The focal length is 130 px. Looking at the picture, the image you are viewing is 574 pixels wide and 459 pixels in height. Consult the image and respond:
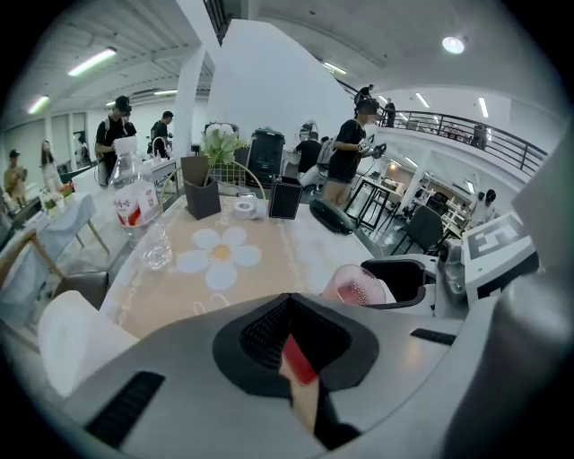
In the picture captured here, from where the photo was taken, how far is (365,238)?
6.118ft

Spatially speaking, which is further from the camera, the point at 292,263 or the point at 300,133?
the point at 300,133

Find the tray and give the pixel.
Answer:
[300, 359]

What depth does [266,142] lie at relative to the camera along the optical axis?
2048mm

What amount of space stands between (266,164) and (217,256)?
2350 millimetres

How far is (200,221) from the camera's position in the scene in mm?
332

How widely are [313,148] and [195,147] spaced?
7.429 ft

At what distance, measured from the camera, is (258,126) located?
2230mm

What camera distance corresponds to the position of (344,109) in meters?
2.499

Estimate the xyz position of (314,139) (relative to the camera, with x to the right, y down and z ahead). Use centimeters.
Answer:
(52.5, -178.8, 238.6)

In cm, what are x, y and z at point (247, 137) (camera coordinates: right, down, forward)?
(-77.4, -176.9, 227.2)

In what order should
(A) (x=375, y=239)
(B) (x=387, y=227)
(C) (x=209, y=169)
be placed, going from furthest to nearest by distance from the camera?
(B) (x=387, y=227)
(A) (x=375, y=239)
(C) (x=209, y=169)

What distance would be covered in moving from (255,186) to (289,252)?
231.8 cm

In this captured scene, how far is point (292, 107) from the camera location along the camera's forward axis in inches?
87.12

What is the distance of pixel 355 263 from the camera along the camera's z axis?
33.2cm

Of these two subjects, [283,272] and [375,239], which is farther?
[375,239]

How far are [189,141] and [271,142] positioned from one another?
135.9 cm

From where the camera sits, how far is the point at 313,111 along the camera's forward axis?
2.380 m
